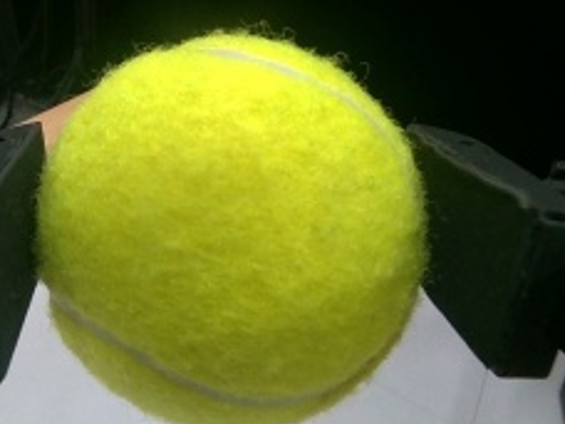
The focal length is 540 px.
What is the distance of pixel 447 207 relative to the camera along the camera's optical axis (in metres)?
0.09

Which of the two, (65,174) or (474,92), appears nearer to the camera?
(65,174)

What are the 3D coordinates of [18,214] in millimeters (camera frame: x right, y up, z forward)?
(-43, 0, 83)

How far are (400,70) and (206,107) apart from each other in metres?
1.14

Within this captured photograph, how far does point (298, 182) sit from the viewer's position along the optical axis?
7.1 cm

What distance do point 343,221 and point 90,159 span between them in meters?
0.04

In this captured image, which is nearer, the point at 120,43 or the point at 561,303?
the point at 561,303

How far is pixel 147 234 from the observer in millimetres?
73

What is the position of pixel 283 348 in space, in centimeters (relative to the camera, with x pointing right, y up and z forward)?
(0.0, -1.9, 7.4)

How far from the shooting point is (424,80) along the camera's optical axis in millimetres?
1125

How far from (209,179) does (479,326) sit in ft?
0.17

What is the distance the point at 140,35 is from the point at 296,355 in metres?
1.56

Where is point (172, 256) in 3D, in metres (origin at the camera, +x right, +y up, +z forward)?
(-0.015, -0.006, 0.072)

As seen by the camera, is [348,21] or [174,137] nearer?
[174,137]

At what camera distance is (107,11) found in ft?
4.80

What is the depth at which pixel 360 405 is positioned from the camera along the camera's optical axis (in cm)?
33.8

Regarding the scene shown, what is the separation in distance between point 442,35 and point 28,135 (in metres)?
1.08

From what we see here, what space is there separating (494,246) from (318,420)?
26.6 centimetres

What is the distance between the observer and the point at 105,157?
2.91 inches

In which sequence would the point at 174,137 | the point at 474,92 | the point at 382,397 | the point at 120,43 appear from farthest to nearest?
1. the point at 120,43
2. the point at 474,92
3. the point at 382,397
4. the point at 174,137

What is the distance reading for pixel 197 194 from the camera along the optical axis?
0.07 meters

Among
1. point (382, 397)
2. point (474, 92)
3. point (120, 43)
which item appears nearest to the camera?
point (382, 397)

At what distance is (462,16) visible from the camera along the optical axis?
1.03 metres
